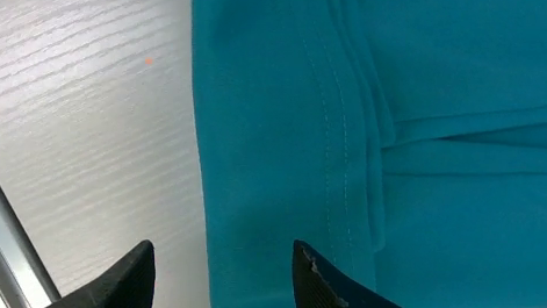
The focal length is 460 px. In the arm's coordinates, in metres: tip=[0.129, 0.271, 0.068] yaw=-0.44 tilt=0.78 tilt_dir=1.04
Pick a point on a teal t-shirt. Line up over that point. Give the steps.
Teal t-shirt: at (437, 82)
Going straight down, the gripper lands at: (209, 223)
Gap right in the image ≈ 0.102 m
Gap up in the image ≈ 0.063 m
Image right, in the arm's axes = (cos(yaw), sin(yaw)) = (cos(-0.44), sin(-0.44)) = (0.905, -0.426)
Image up, in the arm's axes = (-sin(yaw), cos(yaw)) = (0.426, 0.905)
Move = gap right * image right + gap up * image up = 0.102 * (0.905, -0.426) + 0.063 * (0.426, 0.905) = (0.119, 0.014) m
Goal = tip + move = (0.129, 0.271) + (0.119, 0.014) = (0.248, 0.285) m
Distance to move = sqrt(0.119^2 + 0.014^2) = 0.120 m
Already lined up (within 0.02 m)? 0.120 >= 0.02, so no
